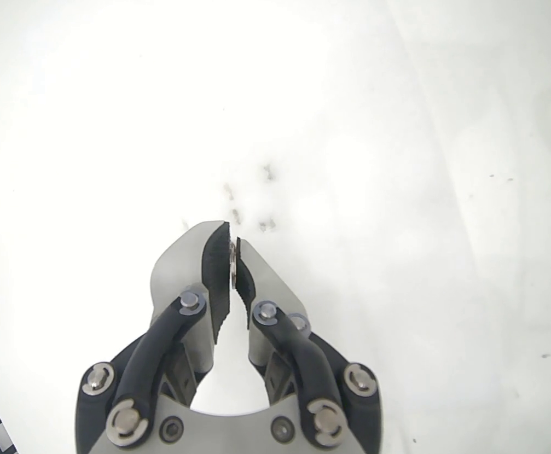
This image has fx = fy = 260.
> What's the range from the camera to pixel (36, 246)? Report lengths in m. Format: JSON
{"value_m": 0.178}
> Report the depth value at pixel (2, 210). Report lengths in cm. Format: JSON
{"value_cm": 18.0}
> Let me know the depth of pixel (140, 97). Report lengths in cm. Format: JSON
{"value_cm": 15.3}
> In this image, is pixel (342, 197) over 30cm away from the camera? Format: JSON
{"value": false}
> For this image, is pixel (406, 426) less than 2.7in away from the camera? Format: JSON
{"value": false}
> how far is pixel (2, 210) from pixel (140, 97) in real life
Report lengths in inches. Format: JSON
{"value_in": 6.3}
